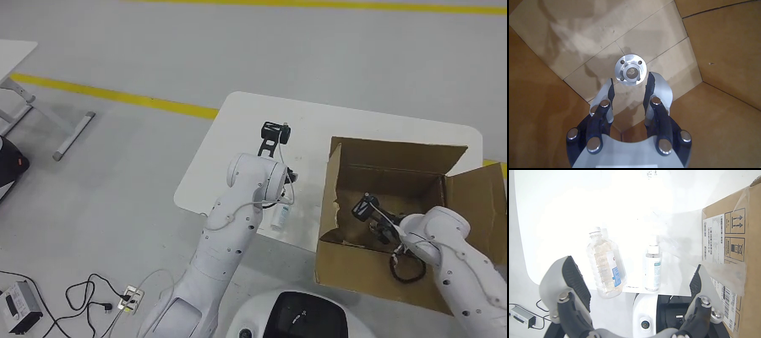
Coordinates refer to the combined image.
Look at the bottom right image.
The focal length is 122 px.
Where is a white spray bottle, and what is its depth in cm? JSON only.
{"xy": [653, 269], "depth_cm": 29.9}
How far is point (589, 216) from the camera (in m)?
0.33
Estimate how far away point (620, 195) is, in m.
0.31
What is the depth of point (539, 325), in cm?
127.3
